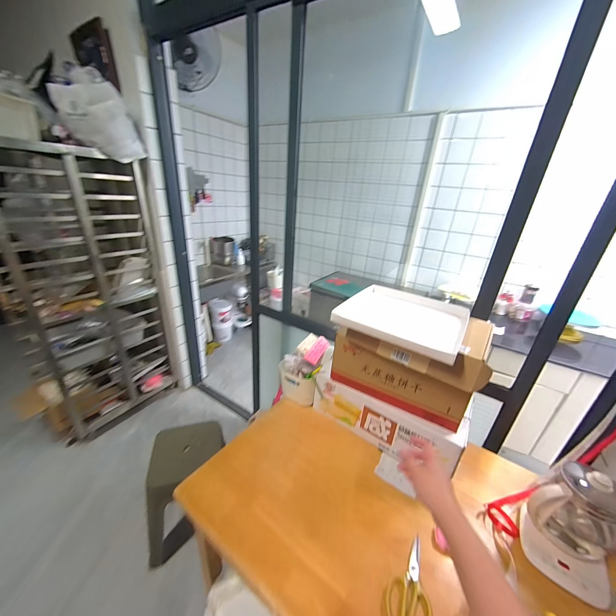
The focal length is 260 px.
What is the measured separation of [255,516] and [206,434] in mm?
579

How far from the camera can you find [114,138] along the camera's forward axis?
1.243m

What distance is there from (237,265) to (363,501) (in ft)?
8.032

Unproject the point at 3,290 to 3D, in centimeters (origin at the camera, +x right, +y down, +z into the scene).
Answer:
(-156.3, -9.2, 135.0)

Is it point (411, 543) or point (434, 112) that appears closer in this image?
point (411, 543)

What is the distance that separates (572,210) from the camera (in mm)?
1457

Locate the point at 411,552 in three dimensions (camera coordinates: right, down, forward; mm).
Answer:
(252, 597, 643)

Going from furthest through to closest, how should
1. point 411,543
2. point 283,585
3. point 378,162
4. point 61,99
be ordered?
1. point 378,162
2. point 61,99
3. point 411,543
4. point 283,585

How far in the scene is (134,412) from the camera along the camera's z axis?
183.9cm

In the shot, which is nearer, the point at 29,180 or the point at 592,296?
the point at 29,180

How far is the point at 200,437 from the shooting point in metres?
1.179

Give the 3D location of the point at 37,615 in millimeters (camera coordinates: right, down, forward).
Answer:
(-1060, 1206, 1029)

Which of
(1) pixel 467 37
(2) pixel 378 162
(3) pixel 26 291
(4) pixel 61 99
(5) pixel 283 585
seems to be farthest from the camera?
(2) pixel 378 162

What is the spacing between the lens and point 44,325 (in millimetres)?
1362

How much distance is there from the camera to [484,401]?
990 millimetres

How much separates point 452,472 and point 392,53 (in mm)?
2546

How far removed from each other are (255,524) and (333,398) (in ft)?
1.399

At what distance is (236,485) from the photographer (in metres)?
0.769

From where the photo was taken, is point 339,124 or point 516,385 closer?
point 516,385

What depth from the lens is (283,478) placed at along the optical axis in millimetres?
789

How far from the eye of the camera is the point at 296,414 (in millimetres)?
1013

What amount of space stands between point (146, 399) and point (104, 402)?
0.250 metres

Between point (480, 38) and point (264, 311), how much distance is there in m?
2.071
